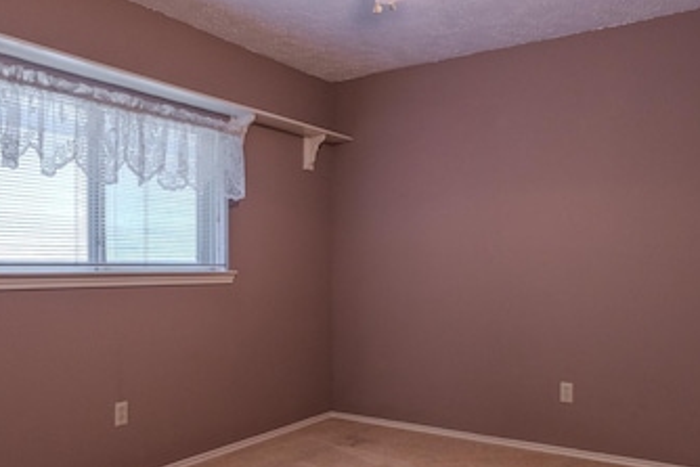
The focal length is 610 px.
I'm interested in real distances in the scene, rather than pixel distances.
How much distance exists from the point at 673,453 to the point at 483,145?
6.73 ft

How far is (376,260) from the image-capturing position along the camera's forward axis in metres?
4.22

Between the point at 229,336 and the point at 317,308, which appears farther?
the point at 317,308

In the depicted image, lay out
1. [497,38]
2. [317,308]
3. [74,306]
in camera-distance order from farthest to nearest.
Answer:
[317,308]
[497,38]
[74,306]

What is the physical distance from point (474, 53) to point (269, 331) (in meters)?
2.18

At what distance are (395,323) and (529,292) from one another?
0.96 meters

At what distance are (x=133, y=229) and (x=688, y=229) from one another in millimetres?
2887

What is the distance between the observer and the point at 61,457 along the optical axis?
8.99 ft

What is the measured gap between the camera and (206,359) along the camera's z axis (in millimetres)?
3460

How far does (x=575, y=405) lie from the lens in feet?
11.1

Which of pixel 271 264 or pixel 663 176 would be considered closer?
pixel 663 176

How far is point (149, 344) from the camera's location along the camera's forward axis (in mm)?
3170

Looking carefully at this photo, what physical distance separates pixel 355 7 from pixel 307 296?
193cm

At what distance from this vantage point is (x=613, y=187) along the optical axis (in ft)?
11.0

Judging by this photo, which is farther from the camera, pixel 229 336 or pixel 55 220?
pixel 229 336

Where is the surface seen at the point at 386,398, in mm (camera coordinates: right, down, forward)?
(257, 1146, 4109)

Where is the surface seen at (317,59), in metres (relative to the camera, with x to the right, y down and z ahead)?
(-0.20, -1.09, 3.97)

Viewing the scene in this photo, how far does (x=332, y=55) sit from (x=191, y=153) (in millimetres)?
1116

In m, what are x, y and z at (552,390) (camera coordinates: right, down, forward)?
(1.19, 0.92, 3.46)

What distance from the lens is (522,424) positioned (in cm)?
355

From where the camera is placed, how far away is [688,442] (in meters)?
3.03

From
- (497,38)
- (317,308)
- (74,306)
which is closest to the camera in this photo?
(74,306)

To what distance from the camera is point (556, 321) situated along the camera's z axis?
3.48 metres
